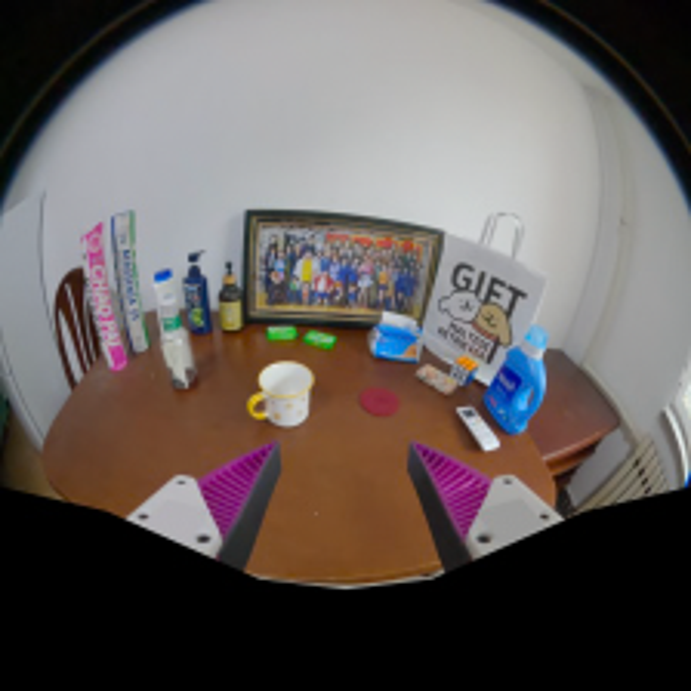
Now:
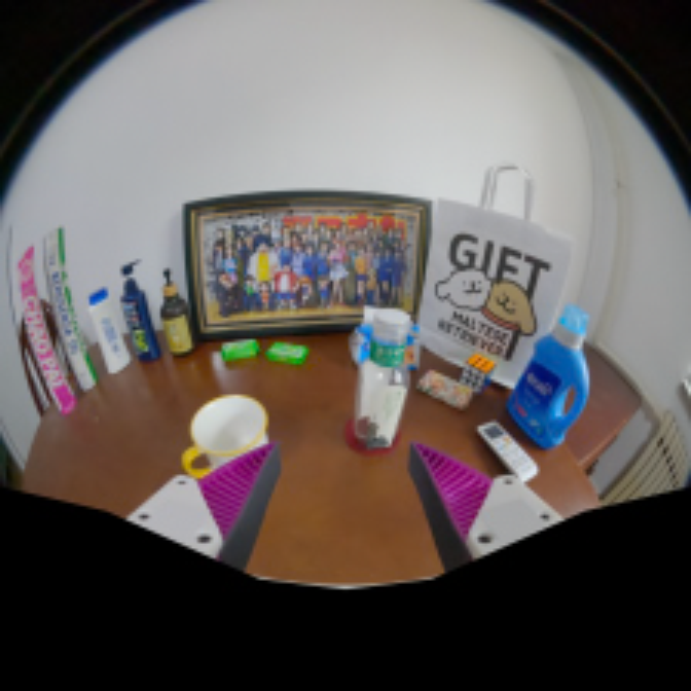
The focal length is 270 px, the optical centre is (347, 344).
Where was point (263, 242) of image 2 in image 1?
[309, 250]
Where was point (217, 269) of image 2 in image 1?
[268, 267]
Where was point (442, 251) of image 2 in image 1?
[446, 275]
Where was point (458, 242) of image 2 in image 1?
[459, 269]
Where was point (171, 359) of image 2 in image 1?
[220, 335]
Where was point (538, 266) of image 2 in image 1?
[517, 294]
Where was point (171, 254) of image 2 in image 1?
[227, 249]
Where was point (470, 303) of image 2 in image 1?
[463, 317]
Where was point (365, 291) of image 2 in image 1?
[384, 298]
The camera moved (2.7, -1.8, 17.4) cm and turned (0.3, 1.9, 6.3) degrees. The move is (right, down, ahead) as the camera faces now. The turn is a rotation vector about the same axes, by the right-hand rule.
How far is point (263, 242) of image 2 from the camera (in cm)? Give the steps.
Match in image 1: (309, 250)
Lens distortion: too large to triangulate
Depth ~ 56.5 cm
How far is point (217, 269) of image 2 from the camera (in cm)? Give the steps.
Match in image 1: (268, 267)
Lens distortion: too large to triangulate
Depth ~ 56.0 cm
